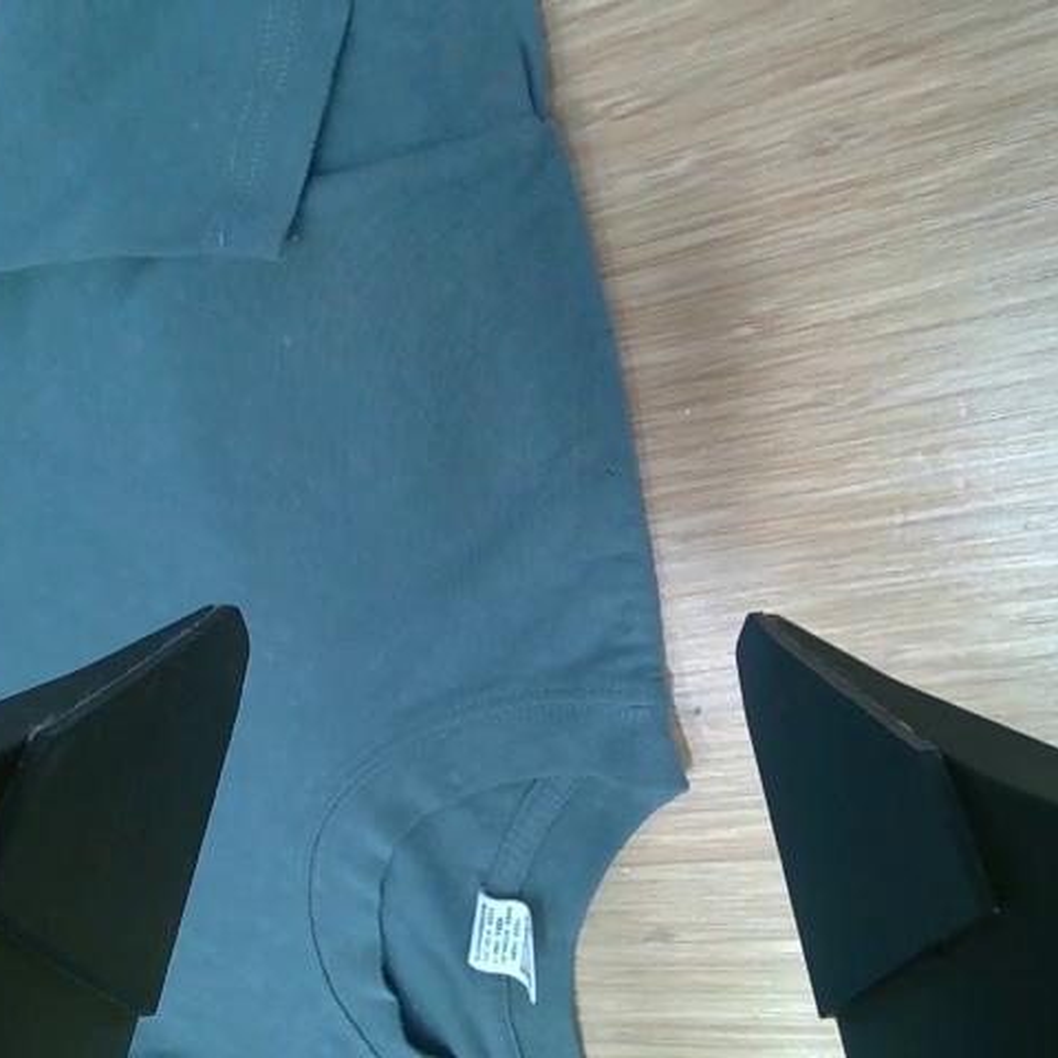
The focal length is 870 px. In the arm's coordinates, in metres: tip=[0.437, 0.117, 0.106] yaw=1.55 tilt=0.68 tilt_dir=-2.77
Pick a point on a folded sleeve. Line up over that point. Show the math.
Folded sleeve: pixel (122, 133)
Where the gripper would land: (590, 516)
Offset right in the picture: about -0.131 m
Offset up in the picture: about 0.099 m
Picture right, in the arm's axes = (cos(yaw), sin(yaw)) = (cos(1.55), sin(1.55)) = (0.021, 1.000)
Picture up, in the arm's axes = (-sin(yaw), cos(yaw)) = (-1.000, 0.021)
Move = offset right * picture right + offset up * picture up = -0.131 * (0.021, 1.000) + 0.099 * (-1.000, 0.021) = (-0.102, -0.129) m
Target = tip + move = (0.437, 0.117) + (-0.102, -0.129) = (0.335, -0.012) m
Length of the move = sqrt((-0.102)^2 + (-0.129)^2) = 0.164 m
Already lined up (within 0.02 m)? 0.164 >= 0.02, so no
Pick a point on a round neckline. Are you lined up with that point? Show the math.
Round neckline: pixel (455, 739)
Where the gripper would land: (590, 516)
Offset right in the picture: about -0.040 m
Offset up in the picture: about -0.075 m
Picture right, in the arm's axes = (cos(yaw), sin(yaw)) = (cos(1.55), sin(1.55)) = (0.021, 1.000)
Picture up, in the arm's axes = (-sin(yaw), cos(yaw)) = (-1.000, 0.021)
Move = offset right * picture right + offset up * picture up = -0.040 * (0.021, 1.000) + (-0.075) * (-1.000, 0.021) = (0.074, -0.042) m
Target = tip + move = (0.437, 0.117) + (0.074, -0.042) = (0.511, 0.075) m
Length of the move = sqrt(0.074^2 + (-0.042)^2) = 0.085 m
Lined up (within 0.02 m)? 0.085 >= 0.02, so no
